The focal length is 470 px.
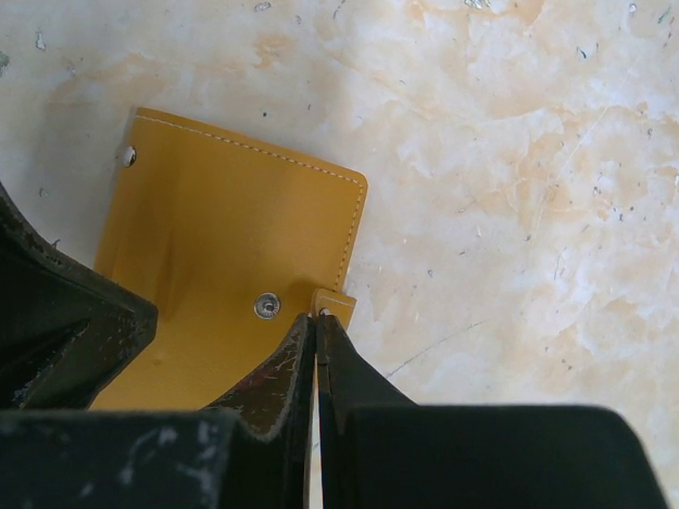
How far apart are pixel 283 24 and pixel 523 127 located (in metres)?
0.109

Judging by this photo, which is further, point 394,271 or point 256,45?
point 394,271

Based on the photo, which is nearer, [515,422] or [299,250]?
[515,422]

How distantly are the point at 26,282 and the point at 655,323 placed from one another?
0.272 meters

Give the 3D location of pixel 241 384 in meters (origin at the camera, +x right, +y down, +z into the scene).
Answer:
(-0.019, 0.025, 0.089)

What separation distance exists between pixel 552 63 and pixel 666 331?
5.95 inches

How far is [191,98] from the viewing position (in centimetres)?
15.8

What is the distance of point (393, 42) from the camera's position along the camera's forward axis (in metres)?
0.180

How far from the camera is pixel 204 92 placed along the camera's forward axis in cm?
16.0

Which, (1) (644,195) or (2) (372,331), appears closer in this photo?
(2) (372,331)

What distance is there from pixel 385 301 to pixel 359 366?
93mm

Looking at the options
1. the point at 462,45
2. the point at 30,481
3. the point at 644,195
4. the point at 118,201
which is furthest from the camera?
the point at 644,195

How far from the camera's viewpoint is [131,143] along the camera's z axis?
0.467 feet

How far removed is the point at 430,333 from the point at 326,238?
70 millimetres

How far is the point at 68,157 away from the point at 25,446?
0.141 metres

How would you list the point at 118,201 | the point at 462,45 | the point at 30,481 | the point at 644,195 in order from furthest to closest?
the point at 644,195
the point at 462,45
the point at 118,201
the point at 30,481

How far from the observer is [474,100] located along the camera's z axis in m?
0.193

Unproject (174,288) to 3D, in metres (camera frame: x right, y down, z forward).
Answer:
(-0.053, 0.011, 0.149)

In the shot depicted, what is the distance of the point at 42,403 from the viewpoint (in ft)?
0.304

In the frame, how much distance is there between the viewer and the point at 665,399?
9.83 inches

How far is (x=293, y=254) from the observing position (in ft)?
0.516

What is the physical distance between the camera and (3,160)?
14.2 cm

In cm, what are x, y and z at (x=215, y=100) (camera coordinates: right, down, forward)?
(-4.3, -5.3, 16.1)
